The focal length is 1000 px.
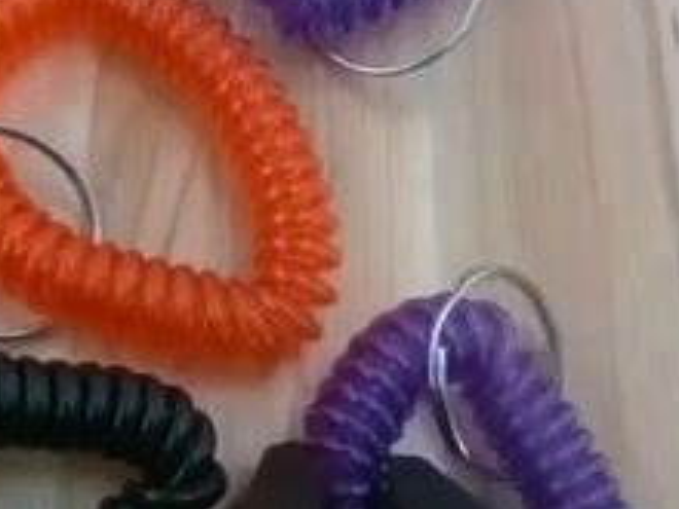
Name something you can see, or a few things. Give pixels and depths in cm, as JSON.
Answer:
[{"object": "purple keychain", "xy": [498, 455], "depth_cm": 9.9}]

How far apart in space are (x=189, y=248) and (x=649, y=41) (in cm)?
6.2

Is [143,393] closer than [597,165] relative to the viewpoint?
Yes

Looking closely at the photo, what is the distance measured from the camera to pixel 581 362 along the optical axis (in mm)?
107

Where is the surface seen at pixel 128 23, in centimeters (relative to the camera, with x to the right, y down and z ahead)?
(-2.2, -2.4, 10.5)

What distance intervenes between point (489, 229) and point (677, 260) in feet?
0.07

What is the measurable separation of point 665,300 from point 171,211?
54 mm

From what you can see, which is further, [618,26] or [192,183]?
[618,26]

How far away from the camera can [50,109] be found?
0.10 meters

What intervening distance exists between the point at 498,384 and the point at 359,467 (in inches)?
0.63

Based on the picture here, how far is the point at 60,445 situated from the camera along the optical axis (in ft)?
0.29

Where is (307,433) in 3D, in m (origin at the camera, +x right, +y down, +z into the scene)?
(-0.003, 0.017, 0.096)

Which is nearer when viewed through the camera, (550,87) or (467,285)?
(467,285)

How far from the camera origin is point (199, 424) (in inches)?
3.53

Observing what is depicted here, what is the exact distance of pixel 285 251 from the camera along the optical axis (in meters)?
0.10

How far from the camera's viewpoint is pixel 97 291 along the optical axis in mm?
93

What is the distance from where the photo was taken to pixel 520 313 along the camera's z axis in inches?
4.25

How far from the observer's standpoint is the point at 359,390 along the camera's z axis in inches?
3.77
